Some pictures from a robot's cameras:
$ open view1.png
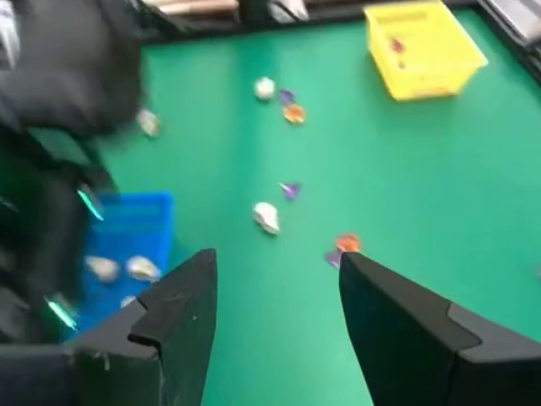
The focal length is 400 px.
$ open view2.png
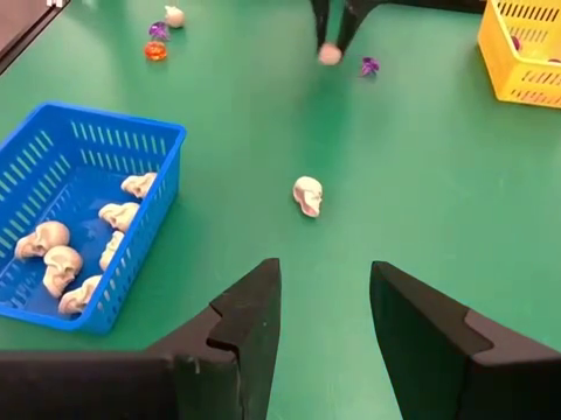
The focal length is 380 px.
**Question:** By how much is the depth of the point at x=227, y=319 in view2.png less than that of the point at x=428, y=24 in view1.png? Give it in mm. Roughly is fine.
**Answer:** 536

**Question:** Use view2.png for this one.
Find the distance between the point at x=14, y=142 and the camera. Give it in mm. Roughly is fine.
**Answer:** 257

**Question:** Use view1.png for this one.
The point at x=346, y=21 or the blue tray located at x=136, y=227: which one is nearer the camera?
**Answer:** blue tray located at x=136, y=227

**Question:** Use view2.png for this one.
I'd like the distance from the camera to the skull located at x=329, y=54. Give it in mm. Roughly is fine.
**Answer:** 401

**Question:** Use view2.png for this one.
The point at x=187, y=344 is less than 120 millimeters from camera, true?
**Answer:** yes

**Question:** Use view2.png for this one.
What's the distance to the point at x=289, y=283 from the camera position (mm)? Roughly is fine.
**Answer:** 267

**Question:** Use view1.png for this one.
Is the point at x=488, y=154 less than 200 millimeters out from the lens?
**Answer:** no

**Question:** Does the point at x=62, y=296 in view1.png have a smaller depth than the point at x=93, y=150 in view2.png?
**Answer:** yes

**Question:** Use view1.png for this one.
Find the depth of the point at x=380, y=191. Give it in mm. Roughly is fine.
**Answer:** 463

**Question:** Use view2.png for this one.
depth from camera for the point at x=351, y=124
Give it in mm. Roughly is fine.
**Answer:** 368

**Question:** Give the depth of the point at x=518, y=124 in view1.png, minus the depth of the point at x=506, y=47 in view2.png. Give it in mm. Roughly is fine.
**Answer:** 145

